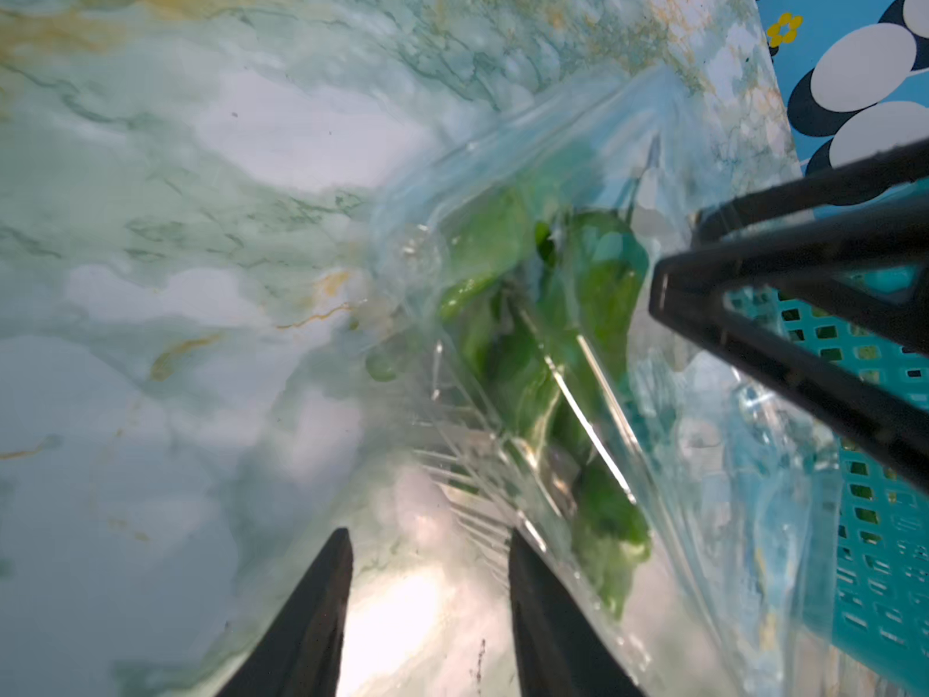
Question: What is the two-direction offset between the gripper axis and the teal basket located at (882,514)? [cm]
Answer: right: 23.1 centimetres, down: 8.0 centimetres

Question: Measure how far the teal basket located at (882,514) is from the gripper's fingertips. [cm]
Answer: roughly 25.4 centimetres

